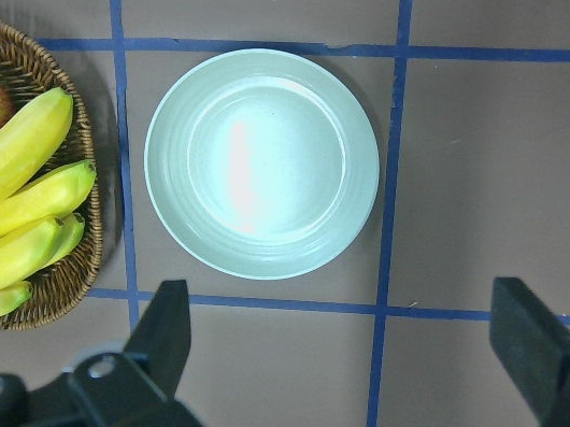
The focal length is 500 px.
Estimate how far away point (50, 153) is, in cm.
39.4
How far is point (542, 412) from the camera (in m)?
0.106
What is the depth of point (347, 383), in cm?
49.5
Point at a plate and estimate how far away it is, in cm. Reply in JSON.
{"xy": [262, 152], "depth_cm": 43.5}
